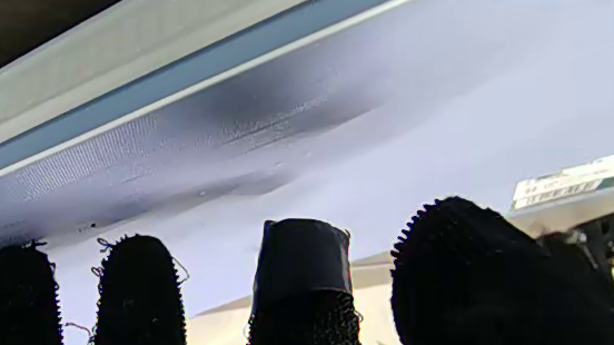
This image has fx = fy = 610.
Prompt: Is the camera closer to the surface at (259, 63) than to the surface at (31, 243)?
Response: Yes

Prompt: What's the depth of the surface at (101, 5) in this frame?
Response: ~3.9 inches

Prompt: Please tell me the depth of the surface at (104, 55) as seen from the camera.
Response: ~3.6 inches

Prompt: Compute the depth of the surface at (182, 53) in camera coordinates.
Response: ~3.6 inches

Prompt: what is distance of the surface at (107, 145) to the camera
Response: ~3.9 inches

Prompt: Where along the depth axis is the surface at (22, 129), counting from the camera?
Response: ~3.6 inches

